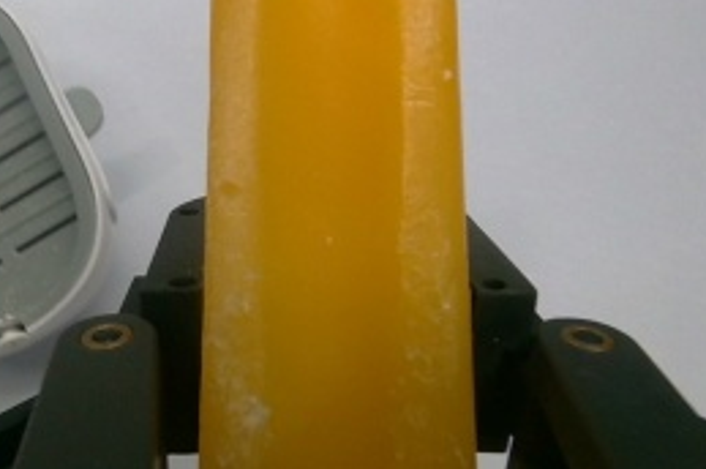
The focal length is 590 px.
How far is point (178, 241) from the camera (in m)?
0.098
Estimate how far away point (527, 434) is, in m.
0.079
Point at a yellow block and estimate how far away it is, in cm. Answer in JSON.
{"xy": [336, 437], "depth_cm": 7.0}
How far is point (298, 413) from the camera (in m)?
0.070
